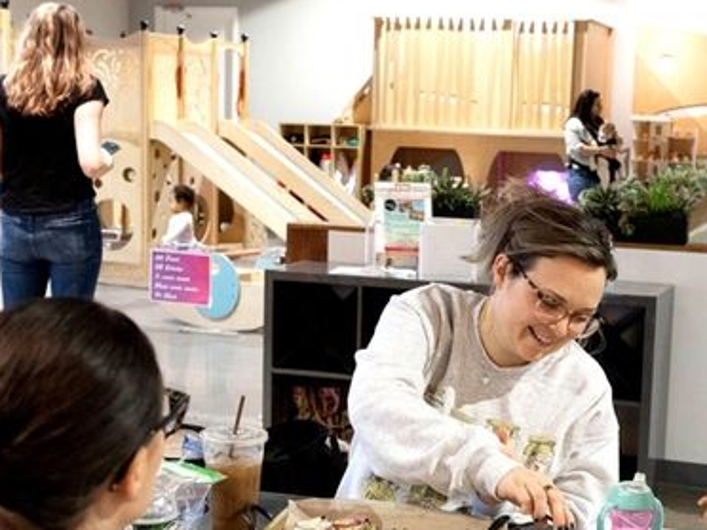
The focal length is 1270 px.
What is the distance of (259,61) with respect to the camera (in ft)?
41.9

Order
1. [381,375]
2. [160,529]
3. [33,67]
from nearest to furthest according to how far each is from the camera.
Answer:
[160,529]
[381,375]
[33,67]

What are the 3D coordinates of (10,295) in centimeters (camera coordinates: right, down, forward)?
(-127, 11, 483)

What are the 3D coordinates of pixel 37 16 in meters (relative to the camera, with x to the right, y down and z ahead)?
(-1.08, -0.85, 4.47)

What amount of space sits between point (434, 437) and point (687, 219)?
3.12 m

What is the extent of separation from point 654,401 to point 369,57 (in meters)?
8.13

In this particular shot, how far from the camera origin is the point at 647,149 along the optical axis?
11.3 m

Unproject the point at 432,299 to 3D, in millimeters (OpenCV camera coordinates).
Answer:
(146, 63, 2346)

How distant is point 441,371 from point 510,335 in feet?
0.51

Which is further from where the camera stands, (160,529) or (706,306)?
(706,306)

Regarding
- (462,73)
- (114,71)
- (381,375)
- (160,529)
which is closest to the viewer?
(160,529)

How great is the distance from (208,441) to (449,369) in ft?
1.79

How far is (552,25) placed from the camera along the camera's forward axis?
36.9 ft

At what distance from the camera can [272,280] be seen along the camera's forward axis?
15.8 feet

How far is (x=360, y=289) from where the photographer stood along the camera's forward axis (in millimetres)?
4691

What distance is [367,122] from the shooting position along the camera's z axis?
12.0m

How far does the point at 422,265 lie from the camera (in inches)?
180

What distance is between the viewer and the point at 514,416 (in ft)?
7.38

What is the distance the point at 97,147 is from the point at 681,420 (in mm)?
2440

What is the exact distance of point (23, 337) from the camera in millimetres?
1075

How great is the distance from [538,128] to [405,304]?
9029 millimetres

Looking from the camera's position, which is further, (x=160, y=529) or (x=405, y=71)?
(x=405, y=71)

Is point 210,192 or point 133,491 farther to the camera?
point 210,192
